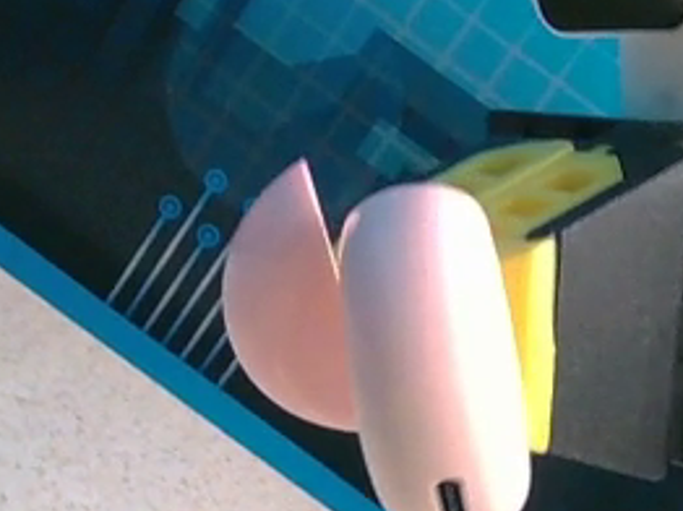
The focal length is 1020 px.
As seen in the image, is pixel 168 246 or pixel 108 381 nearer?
pixel 108 381

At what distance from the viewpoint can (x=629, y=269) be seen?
0.546 feet

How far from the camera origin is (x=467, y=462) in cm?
12.2

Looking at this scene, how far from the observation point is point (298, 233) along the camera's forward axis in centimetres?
13.8

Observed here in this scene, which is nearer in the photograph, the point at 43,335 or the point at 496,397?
the point at 496,397

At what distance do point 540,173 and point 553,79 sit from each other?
21.56 inches

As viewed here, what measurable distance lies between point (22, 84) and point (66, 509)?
365 millimetres

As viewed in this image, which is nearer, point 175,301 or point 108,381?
point 108,381

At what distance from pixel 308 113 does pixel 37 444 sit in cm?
30.1

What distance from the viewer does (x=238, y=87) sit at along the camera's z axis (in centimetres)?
76.5

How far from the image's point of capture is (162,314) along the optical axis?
2.674ft

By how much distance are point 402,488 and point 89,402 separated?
0.584m

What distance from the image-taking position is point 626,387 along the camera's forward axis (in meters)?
0.171

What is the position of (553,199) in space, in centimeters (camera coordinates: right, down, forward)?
(3.6, -1.0, 17.1)

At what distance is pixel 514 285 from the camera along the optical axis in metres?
0.156

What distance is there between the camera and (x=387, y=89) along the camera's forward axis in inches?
29.10

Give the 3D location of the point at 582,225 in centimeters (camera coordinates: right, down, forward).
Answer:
(3.8, -0.5, 15.9)
